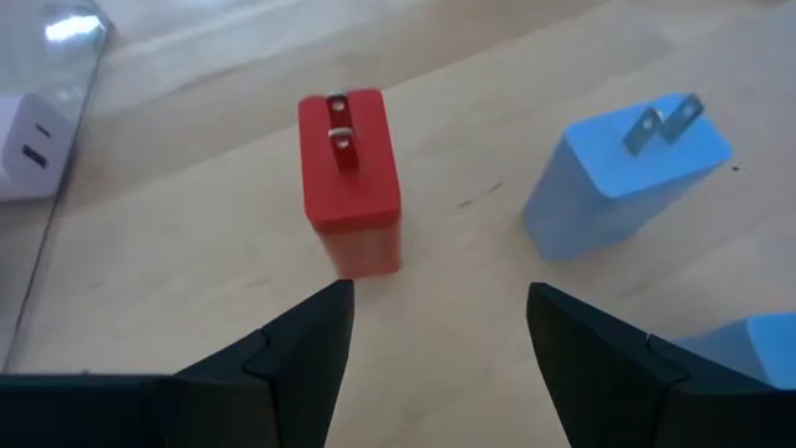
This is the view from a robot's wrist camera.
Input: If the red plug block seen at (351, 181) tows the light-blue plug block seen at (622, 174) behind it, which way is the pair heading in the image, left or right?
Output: Left
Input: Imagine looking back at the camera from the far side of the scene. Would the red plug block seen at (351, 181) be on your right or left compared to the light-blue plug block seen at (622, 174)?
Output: Right
